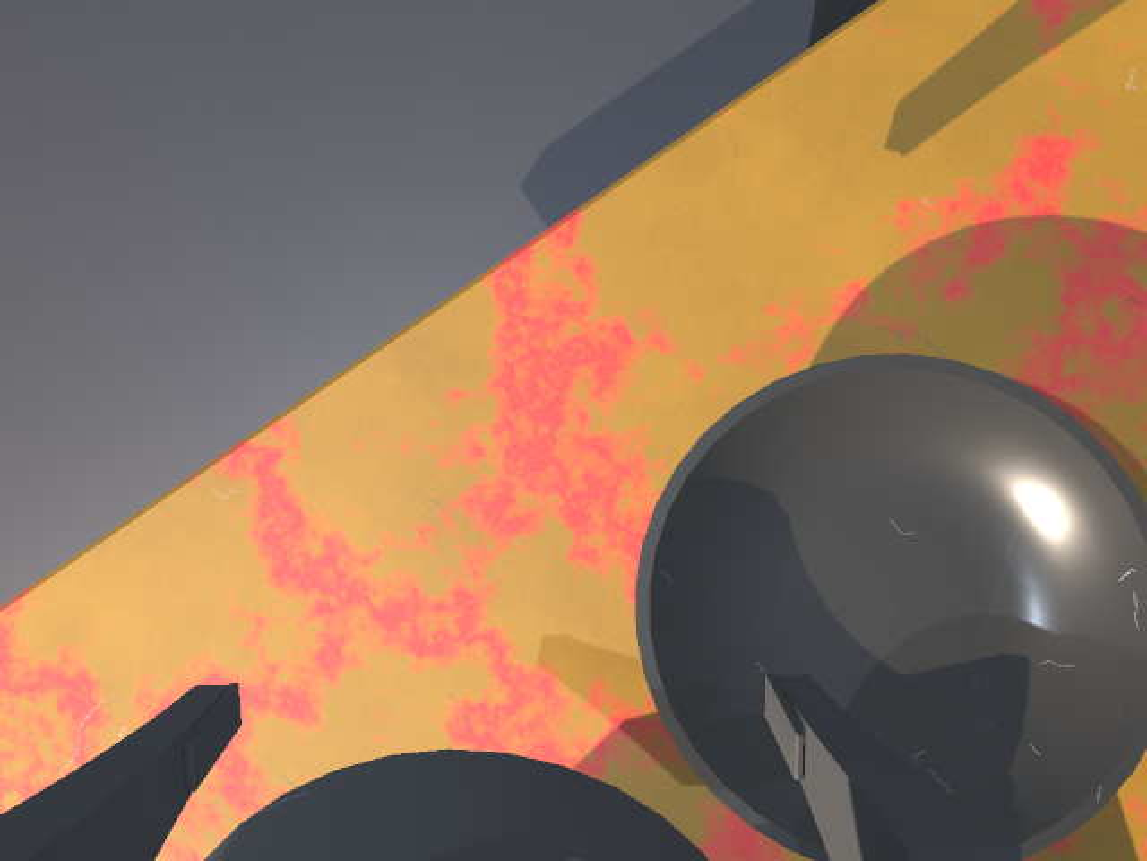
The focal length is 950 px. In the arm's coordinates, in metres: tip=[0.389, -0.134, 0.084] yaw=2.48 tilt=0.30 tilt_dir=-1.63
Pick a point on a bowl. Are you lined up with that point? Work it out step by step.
Bowl: pixel (904, 592)
Spot straight below the gripper: (575, 638)
Gap right in the picture ~ 0.075 m
Gap up in the picture ~ 0.011 m
Picture right, in the arm's axes = (cos(yaw), sin(yaw)) = (cos(2.48), sin(2.48)) = (-0.789, 0.614)
Picture up, in the arm's axes = (-sin(yaw), cos(yaw)) = (-0.614, -0.789)
Move = gap right * picture right + gap up * picture up = 0.075 * (-0.789, 0.614) + 0.011 * (-0.614, -0.789) = (-0.066, 0.037) m
Goal = tip + move = (0.389, -0.134) + (-0.066, 0.037) = (0.323, -0.097) m
Length of the move = sqrt((-0.066)**2 + 0.037**2) = 0.076 m
Lined up (within 0.02 m)? 0.076 >= 0.02, so no
